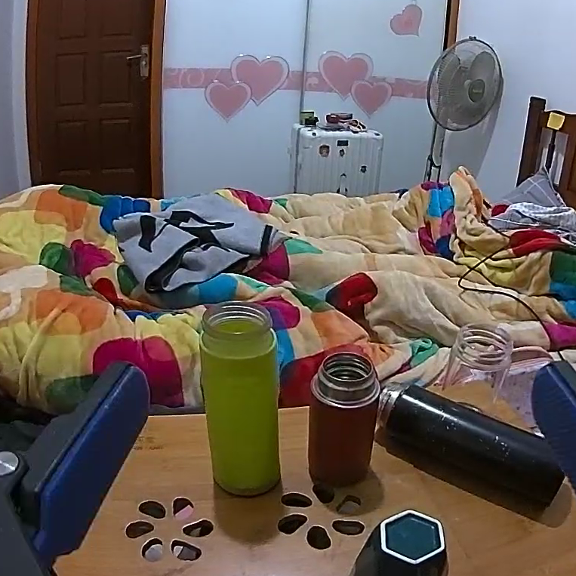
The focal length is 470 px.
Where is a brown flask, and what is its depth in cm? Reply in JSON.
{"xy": [343, 429], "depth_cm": 36.3}
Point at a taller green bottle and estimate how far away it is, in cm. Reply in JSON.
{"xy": [239, 398], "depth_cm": 33.0}
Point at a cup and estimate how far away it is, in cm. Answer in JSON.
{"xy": [401, 570], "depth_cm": 23.3}
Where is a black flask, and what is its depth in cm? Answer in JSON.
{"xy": [469, 455], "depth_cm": 38.6}
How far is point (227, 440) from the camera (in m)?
0.34
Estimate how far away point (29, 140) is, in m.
2.34
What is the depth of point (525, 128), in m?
1.83
